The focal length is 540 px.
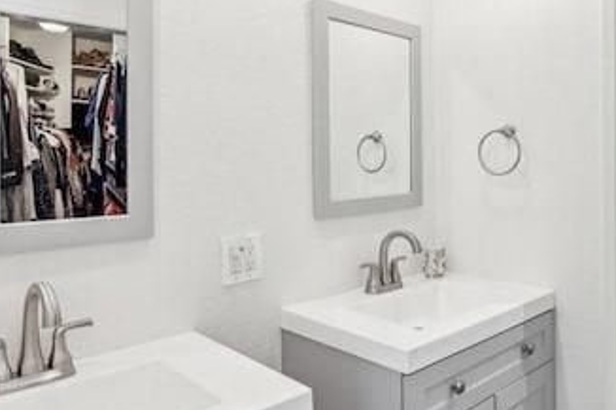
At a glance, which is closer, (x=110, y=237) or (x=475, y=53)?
(x=110, y=237)

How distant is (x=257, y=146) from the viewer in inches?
61.0

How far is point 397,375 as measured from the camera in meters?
1.29

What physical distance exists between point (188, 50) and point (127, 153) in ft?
1.03

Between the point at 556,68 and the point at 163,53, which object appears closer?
the point at 163,53

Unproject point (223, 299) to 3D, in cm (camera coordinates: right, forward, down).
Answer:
(-22, 150, 25)

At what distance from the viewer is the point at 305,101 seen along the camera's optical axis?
1.65 m

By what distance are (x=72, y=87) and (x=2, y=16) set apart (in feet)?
0.62

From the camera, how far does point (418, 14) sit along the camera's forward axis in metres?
1.99

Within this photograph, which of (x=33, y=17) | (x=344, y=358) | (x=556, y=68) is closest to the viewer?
(x=33, y=17)

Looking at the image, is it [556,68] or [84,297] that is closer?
[84,297]

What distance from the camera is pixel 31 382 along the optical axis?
1.14 metres

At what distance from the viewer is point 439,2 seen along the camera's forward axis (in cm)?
202

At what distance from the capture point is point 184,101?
4.58 feet

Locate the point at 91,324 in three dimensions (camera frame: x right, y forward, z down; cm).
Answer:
(-45, 120, 25)

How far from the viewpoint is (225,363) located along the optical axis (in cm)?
123

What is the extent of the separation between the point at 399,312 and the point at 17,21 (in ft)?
4.30

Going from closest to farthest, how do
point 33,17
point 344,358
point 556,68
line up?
point 33,17
point 344,358
point 556,68

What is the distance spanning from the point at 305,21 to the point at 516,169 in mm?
877

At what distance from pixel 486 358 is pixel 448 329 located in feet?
0.69

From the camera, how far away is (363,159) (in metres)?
1.84

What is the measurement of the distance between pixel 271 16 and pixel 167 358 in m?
0.96

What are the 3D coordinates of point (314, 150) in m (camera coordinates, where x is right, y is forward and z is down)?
(0.02, 1.68, -0.17)
